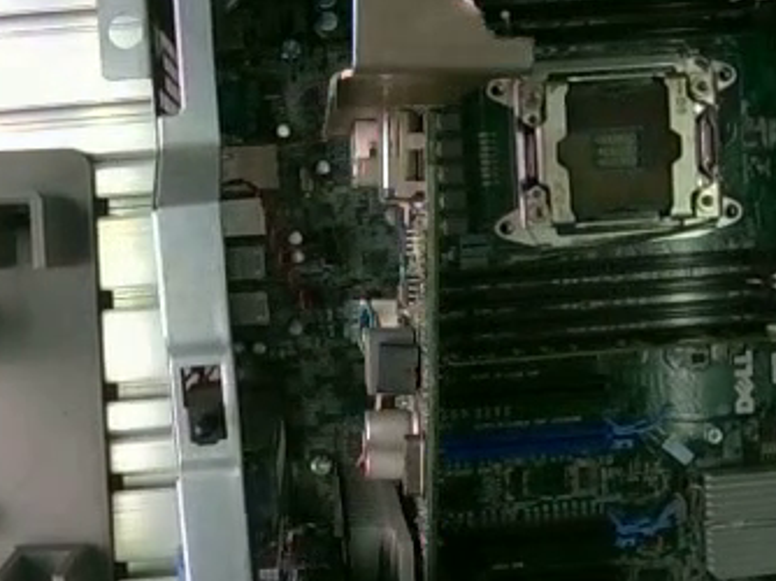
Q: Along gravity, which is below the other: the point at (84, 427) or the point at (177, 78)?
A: The point at (84, 427).
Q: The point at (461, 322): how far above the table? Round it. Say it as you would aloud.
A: Two centimetres.
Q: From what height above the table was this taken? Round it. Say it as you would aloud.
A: Thirty-nine centimetres.
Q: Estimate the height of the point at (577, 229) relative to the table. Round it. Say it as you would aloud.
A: Two centimetres.
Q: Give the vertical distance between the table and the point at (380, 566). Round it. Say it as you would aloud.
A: Twenty-five centimetres.
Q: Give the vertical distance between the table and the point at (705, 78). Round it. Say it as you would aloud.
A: Two centimetres.
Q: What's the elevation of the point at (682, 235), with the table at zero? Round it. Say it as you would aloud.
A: Two centimetres.
